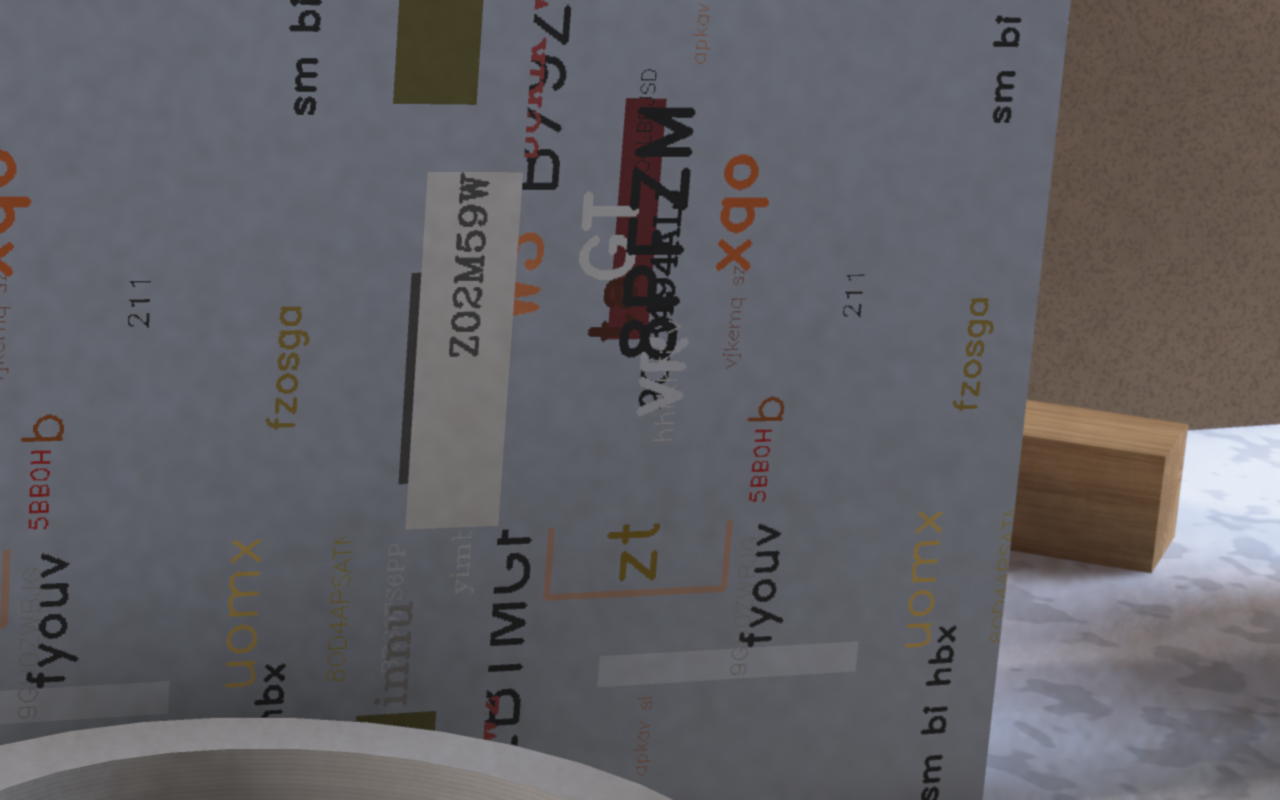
For this image, is the camera closer to the surface at 830,14 or not, when compared with the surface at 1244,21? Yes or no?
Yes
How far is the surface at 830,14 located from the surface at 711,456 in cm?
5.4 centimetres
Compute the depth of the surface at 648,483 in camera coordinates. Give it in cm.
38.2 centimetres
Find the depth of the surface at 711,456. Give it in cm.
38.4 centimetres
How far is the surface at 40,187 from me, looking through this camera in cm?
34.5 centimetres
Is it more than 16 centimetres from the camera to the surface at 36,347? Yes or no?
Yes
What's the distance to the surface at 145,287 from the camera position in cm?
35.2 centimetres
